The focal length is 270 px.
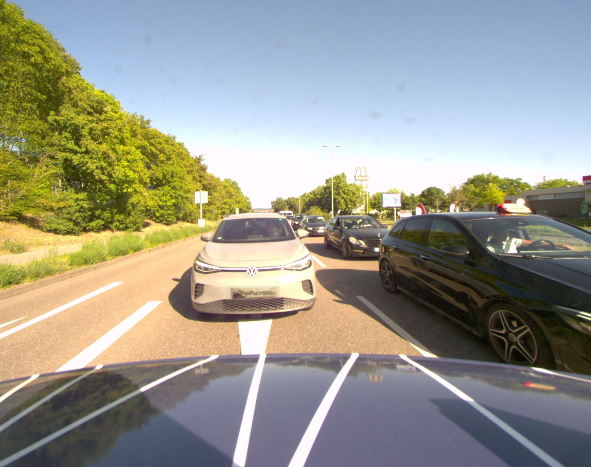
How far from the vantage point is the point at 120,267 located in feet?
29.8

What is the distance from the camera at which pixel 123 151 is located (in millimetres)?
15222

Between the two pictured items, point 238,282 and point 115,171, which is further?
point 115,171

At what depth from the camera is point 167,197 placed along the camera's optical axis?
26.8 metres

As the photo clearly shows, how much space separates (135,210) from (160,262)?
455 inches

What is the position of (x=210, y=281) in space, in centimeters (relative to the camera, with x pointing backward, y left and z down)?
(-392, 128, 70)

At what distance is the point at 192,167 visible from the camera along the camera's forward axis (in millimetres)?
37577

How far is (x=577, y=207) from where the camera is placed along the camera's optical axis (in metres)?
41.2

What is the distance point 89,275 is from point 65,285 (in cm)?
112

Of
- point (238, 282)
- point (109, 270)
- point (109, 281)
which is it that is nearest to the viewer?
point (238, 282)

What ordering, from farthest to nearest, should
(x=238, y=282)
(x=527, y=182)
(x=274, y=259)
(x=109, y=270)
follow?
(x=527, y=182)
(x=109, y=270)
(x=274, y=259)
(x=238, y=282)

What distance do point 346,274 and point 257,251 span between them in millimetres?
3936

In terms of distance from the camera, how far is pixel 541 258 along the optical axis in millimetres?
4149

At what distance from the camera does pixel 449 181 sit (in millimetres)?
41238

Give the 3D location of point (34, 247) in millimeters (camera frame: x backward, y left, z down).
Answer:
(-10617, 11450, 622)

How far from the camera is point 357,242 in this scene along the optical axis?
900 centimetres

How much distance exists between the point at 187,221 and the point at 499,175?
69.0 meters

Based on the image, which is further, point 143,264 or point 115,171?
point 115,171

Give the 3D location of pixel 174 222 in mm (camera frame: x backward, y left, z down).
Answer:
(-32606, 15449, -1347)

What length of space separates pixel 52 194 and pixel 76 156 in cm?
235

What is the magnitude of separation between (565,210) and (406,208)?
27.6m

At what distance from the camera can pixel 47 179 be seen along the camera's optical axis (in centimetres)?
1472

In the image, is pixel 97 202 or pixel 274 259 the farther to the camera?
pixel 97 202
